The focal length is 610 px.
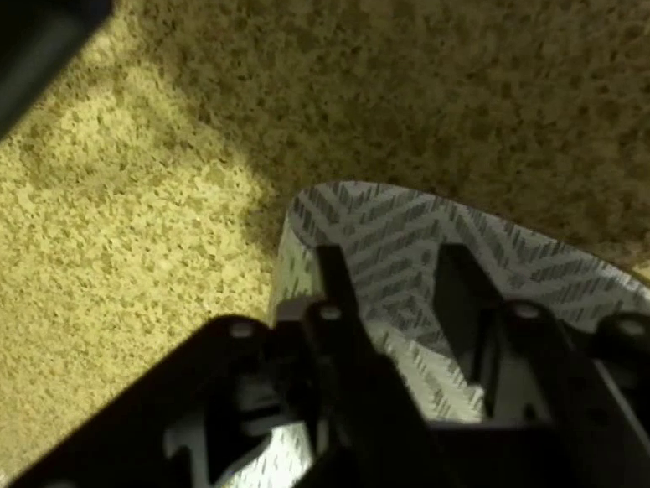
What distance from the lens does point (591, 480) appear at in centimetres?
7.9

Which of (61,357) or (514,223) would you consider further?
(61,357)

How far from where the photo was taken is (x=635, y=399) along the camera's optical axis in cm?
12.3

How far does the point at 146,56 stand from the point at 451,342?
18.9cm

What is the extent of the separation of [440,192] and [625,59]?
0.073 m

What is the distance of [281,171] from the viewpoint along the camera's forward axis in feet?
0.855

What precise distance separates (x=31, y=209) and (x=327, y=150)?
7.81 inches

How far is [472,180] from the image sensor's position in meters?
0.227

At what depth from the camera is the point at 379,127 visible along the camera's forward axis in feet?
0.767

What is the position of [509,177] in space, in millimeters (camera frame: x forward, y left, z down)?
(221, -64, -24)

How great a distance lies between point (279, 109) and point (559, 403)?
7.10 inches

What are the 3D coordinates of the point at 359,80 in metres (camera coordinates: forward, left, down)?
(0.229, -0.013, -0.061)

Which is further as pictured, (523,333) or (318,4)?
(318,4)

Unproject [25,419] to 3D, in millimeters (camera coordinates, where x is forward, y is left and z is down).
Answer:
(446, 223, 131)

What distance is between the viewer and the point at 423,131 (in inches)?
8.94

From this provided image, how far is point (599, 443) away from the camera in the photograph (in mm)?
86

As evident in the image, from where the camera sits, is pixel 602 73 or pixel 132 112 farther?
pixel 132 112

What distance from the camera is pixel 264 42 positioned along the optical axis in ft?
0.785

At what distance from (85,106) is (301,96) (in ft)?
0.397

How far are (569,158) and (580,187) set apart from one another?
0.034ft

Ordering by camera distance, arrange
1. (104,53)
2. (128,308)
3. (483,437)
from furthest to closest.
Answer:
(128,308), (104,53), (483,437)

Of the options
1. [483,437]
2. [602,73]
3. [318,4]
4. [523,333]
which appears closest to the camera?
[483,437]

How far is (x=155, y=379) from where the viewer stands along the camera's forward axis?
0.104 metres
